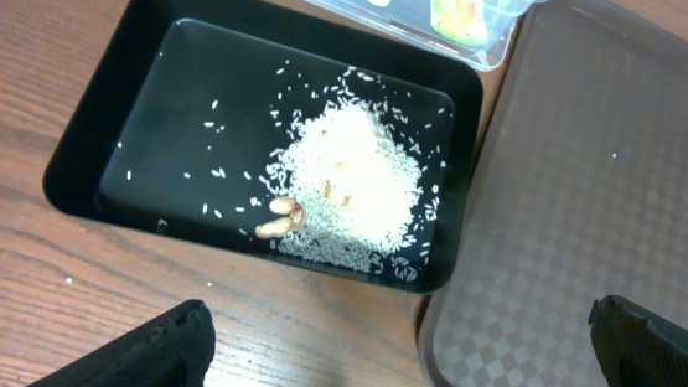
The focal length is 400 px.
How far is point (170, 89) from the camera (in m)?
0.313
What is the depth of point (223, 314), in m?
0.285
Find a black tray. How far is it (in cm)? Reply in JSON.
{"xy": [205, 41], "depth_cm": 32.8}
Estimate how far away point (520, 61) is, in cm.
38.6
